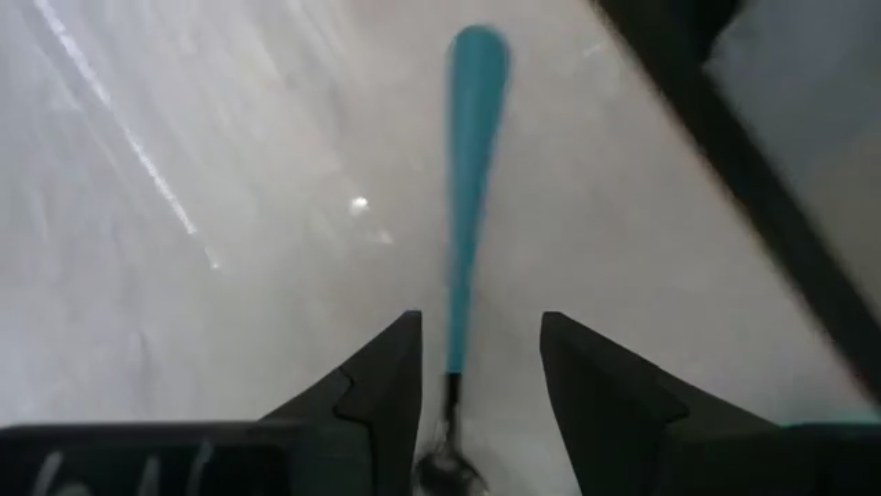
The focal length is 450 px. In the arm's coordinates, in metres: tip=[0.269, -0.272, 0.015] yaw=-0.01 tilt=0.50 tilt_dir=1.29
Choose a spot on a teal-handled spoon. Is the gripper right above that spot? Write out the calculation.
Teal-handled spoon: at (468, 179)
Spot straight below the gripper: (469, 327)
Offset right in the picture ≈ 0.000 m
Offset up in the picture ≈ 0.043 m
Picture right, in the arm's axes = (cos(yaw), sin(yaw)) = (cos(-0.01), sin(-0.01)) = (1.000, -0.010)
Picture up, in the arm's axes = (-sin(yaw), cos(yaw)) = (0.010, 1.000)
Move = offset right × picture right + offset up × picture up = 0.000 × (1.000, -0.010) + 0.043 × (0.010, 1.000) = (0.000, 0.043) m
Goal = tip + move = (0.269, -0.272) + (0.000, 0.043) = (0.269, -0.229) m
Length of the move = √(0.000² + 0.043²) = 0.043 m
Lined up (within 0.02 m)? 0.043 ≥ 0.02, so no
